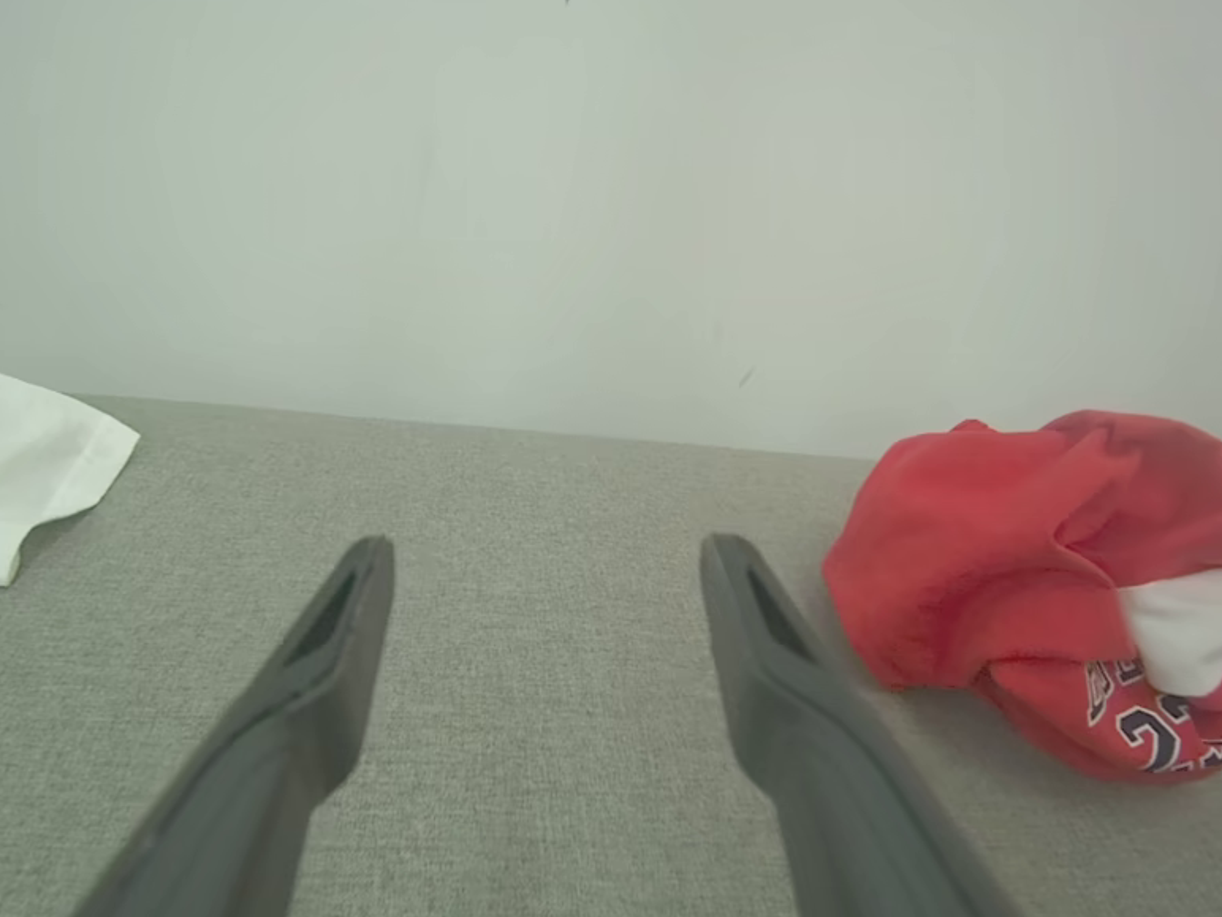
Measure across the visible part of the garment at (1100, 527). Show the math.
Actual span ≈ 10.9 cm
Edges: (1014, 725), (1149, 417)
Apparent span = √((1149 - 1014)² + (725 - 417)²) = 336 px
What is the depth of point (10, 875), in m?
0.186
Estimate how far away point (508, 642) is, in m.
0.276
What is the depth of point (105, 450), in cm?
35.2
